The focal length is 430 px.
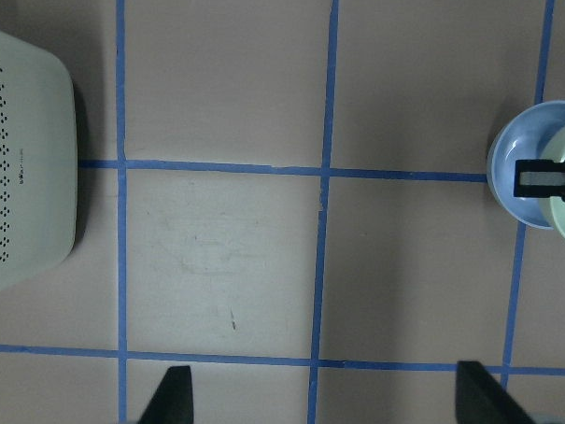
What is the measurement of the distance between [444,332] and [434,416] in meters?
0.113

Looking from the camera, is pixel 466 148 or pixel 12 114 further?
pixel 466 148

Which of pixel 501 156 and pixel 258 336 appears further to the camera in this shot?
pixel 258 336

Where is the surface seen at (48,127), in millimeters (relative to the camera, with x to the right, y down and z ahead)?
(-237, -85, 441)

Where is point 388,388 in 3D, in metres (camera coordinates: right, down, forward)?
(0.134, 0.224, 0.544)

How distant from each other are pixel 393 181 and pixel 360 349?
8.38 inches

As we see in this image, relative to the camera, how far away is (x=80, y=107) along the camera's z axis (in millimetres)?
508

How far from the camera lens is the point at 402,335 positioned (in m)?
0.535

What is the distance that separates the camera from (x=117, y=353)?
545mm

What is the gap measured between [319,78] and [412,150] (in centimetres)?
13.6

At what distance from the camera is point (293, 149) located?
1.673 ft

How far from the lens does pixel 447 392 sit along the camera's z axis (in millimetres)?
544

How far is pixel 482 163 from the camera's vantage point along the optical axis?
0.508 meters

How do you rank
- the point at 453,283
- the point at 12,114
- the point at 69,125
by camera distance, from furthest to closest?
the point at 453,283
the point at 69,125
the point at 12,114

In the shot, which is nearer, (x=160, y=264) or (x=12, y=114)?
(x=12, y=114)

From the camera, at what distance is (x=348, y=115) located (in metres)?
0.504

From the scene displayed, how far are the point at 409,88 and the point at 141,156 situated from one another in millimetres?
322

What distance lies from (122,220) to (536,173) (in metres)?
0.434

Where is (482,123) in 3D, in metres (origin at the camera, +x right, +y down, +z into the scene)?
(0.232, -0.103, 0.502)

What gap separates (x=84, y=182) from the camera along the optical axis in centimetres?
51.9

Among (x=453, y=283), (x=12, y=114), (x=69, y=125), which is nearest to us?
(x=12, y=114)

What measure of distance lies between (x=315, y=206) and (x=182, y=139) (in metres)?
0.175

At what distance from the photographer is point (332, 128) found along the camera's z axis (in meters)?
0.506
